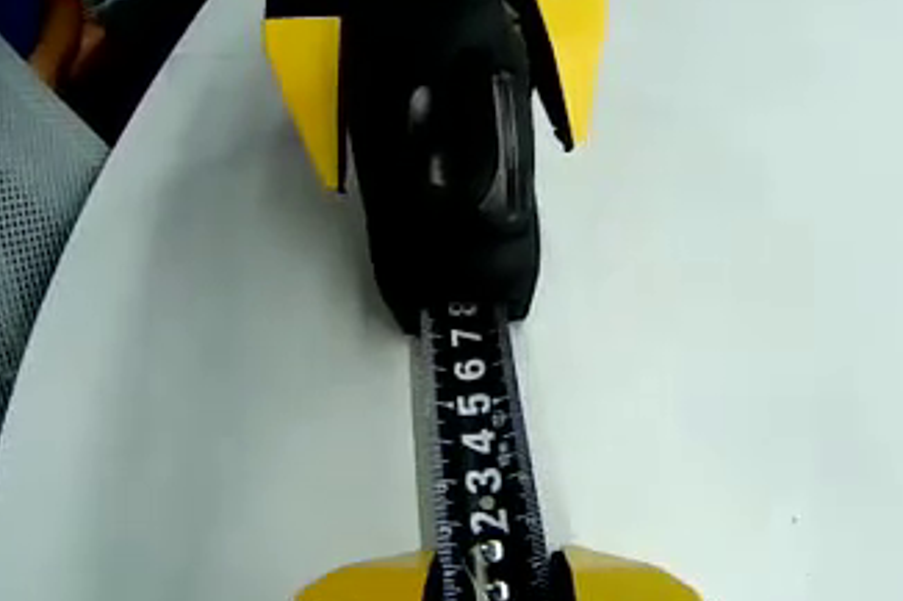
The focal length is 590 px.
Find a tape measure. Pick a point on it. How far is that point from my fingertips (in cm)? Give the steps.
Where the fingertips would meet: at (501, 547), depth ~ 12.5 cm
Tape measure: at (480, 469), depth ~ 13.1 cm
Forward = object depth - fingertip depth = 13.1 - 12.5 = 0.6 cm
Right of the fingertips ~ -0.5 cm
Down from the fingertips ~ -1.8 cm
Straight-line distance = sqrt(forward**2 + right**2 + down**2) = sqrt(0.6**2 + (-0.5)**2 + (-1.8)**2) = 2.0 cm
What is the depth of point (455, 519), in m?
0.12
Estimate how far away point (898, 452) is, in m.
0.13
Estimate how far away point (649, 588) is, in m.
0.09
